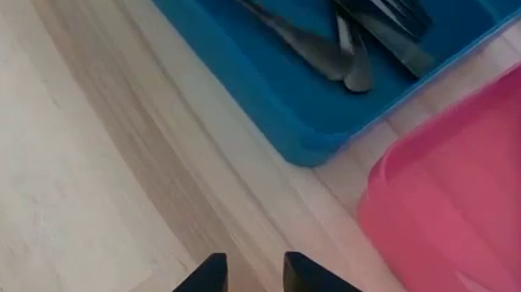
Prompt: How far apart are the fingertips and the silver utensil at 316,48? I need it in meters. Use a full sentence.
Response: The distance from the fingertips to the silver utensil at 316,48 is 0.188 meters.

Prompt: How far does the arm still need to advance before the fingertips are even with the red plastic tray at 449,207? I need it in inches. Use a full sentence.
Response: Counting only the direction the gripper points, the red plastic tray at 449,207 is ahead of the jaw tips by 4.4 inches.

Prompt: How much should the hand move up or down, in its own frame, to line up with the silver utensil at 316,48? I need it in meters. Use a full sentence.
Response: In gripper coordinates, the vertical correction needed to align with the silver utensil at 316,48 is 0.057 meters up.

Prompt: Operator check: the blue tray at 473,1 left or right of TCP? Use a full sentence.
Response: In this image, the blue tray at 473,1 sits on the gripper's right.

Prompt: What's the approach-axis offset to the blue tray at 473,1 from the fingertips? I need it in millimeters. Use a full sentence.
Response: Along the tool axis, the blue tray at 473,1 sits beyond the tool tip by 189 millimeters.

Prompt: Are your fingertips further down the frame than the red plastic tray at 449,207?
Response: Yes.

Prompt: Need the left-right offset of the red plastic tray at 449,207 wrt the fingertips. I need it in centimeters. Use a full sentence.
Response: To line the gripper up with the red plastic tray at 449,207, it needs to move 11.7 centimeters to the right.

